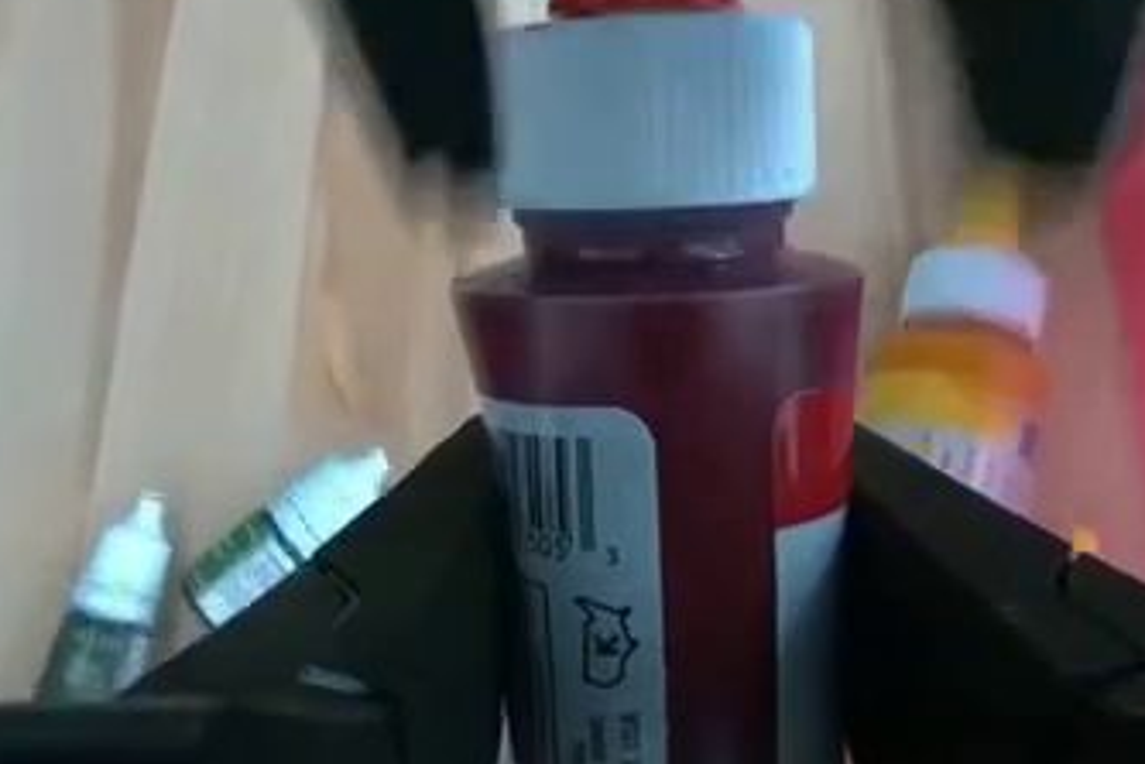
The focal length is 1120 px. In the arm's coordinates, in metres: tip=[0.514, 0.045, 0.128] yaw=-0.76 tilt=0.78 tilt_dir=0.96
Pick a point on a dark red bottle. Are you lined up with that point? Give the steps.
Dark red bottle: pixel (649, 447)
Going straight down, the gripper lands at: (683, 477)
Gap right in the picture ~ 0.000 m
Gap up in the picture ~ -0.006 m, ignoring height (the point only appears above the landing spot because of the viewpoint)
Picture right, in the arm's axes = (cos(yaw), sin(yaw)) = (cos(-0.76), sin(-0.76)) = (0.725, -0.689)
Picture up, in the arm's axes = (-sin(yaw), cos(yaw)) = (0.689, 0.725)
Move = gap right * picture right + gap up * picture up = 0.000 * (0.725, -0.689) + (-0.006) * (0.689, 0.725) = (-0.004, -0.004) m
Target = tip + move = (0.514, 0.045) + (-0.004, -0.004) = (0.510, 0.041) m
Length of the move = sqrt((-0.004)**2 + (-0.004)**2) = 0.006 m
Lined up (within 0.02 m)? 0.006 < 0.02, so yes
